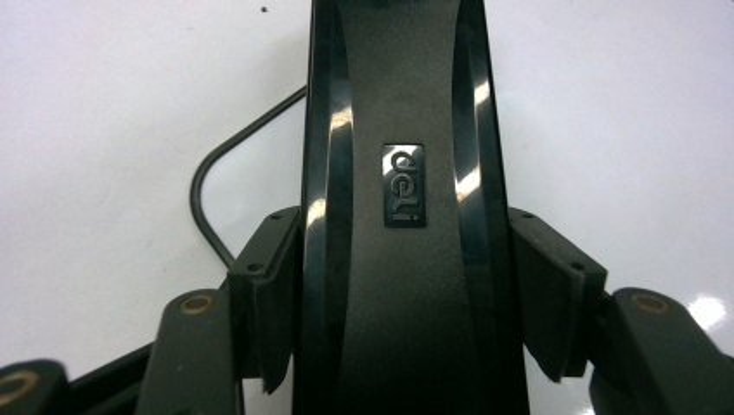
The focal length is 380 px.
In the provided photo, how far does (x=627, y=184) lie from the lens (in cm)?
12.4

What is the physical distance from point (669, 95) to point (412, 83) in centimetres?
11.0

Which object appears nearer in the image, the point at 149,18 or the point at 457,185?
the point at 457,185

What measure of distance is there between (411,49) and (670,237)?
0.339ft

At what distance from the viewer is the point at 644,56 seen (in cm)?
14.0

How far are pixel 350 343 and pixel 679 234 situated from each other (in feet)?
0.373

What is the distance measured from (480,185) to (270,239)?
0.152 ft

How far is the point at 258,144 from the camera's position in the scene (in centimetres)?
12.9

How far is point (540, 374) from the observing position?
97 mm

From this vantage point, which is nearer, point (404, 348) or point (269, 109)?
point (404, 348)

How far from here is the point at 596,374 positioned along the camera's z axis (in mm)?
63

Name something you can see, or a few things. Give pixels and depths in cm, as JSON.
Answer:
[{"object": "small metal badge", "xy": [402, 184], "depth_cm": 8.1}, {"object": "black block", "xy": [402, 215], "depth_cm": 8.0}]

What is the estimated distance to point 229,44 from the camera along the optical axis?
5.72 inches

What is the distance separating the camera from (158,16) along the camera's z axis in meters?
0.149

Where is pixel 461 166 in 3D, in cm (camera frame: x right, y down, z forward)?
(2.1, -0.9, 8.3)

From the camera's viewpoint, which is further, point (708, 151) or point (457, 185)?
point (708, 151)

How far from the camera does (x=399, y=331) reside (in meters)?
0.076

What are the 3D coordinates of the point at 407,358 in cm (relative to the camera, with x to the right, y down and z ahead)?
(0.8, 3.0, 7.5)
